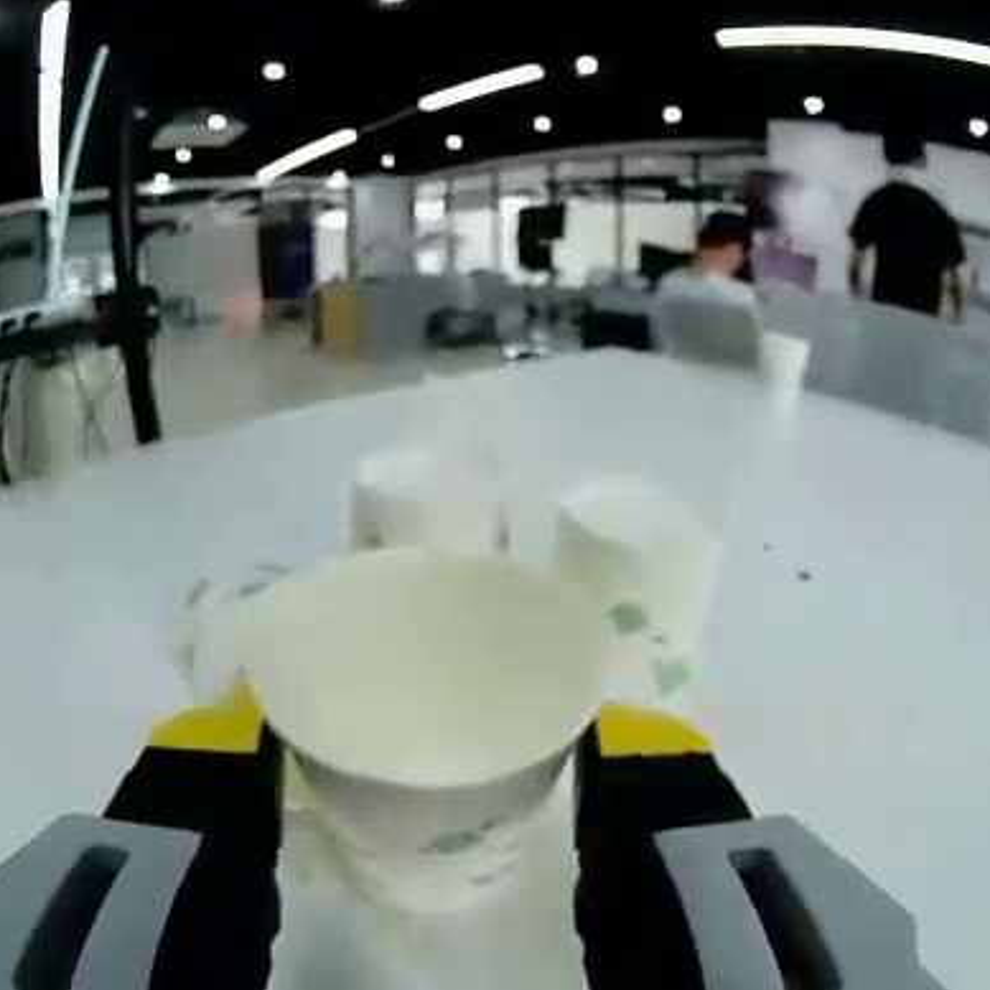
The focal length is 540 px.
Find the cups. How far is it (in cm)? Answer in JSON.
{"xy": [436, 500], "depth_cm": 17.4}
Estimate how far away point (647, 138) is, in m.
4.472
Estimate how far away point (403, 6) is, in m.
2.633
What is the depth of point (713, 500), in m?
0.345
